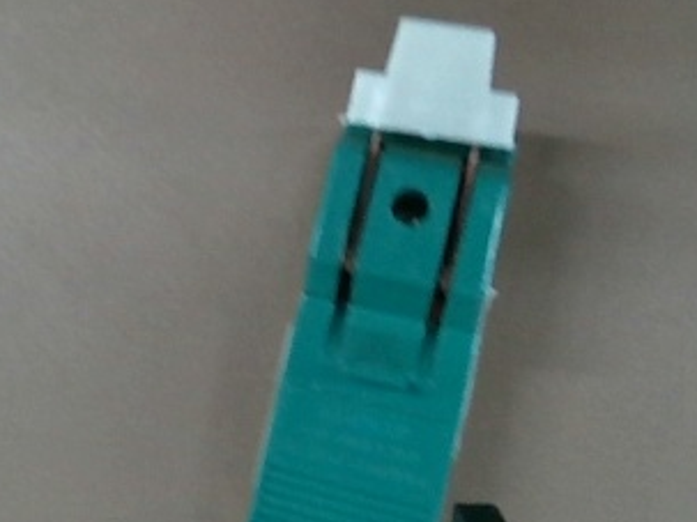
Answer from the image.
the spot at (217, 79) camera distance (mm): 262
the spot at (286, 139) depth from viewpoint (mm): 258
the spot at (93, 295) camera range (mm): 253
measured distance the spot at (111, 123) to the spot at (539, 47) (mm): 127
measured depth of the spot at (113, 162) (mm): 259
